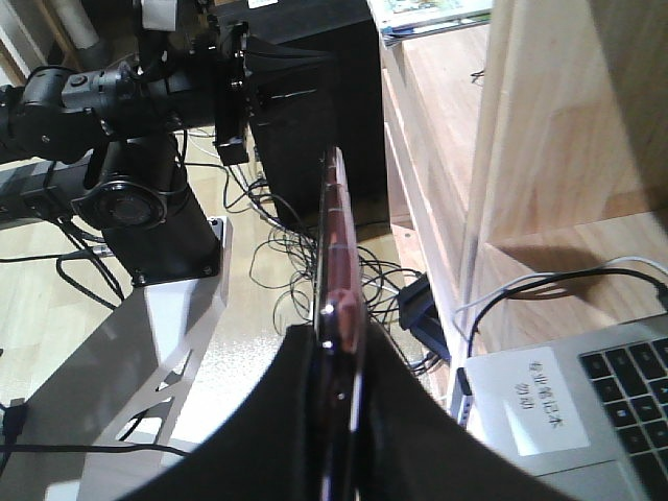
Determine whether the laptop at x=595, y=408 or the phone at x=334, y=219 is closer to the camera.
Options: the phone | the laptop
the phone
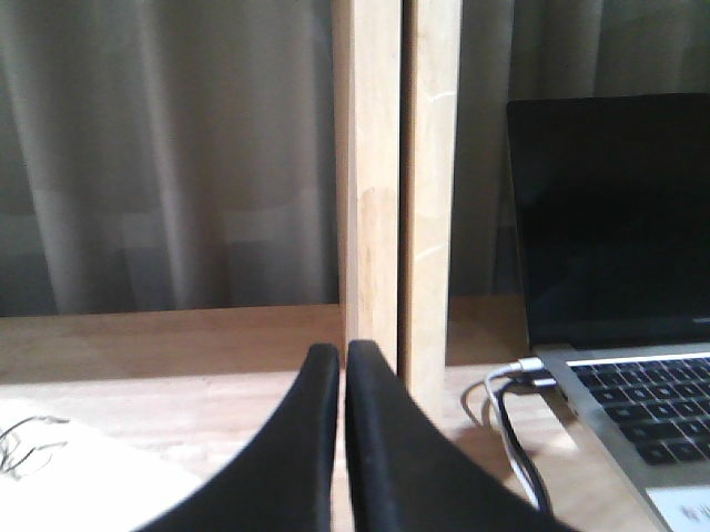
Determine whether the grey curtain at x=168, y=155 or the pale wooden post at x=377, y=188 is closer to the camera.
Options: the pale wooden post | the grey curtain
the pale wooden post
